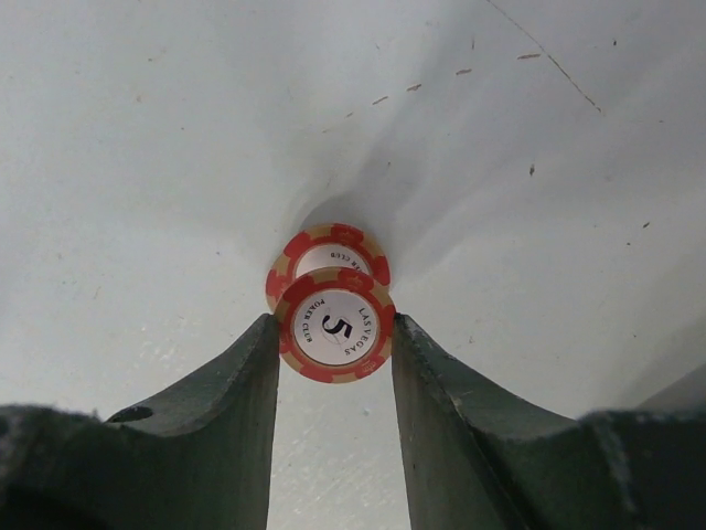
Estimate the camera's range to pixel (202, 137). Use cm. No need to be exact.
16

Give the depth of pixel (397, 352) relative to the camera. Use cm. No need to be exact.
12

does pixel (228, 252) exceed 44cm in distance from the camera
No.

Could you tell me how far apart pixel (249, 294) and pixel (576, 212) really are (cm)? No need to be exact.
12

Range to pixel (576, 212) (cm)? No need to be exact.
16

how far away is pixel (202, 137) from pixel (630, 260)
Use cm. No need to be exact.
15

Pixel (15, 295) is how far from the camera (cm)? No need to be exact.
19

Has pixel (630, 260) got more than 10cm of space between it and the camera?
Yes.

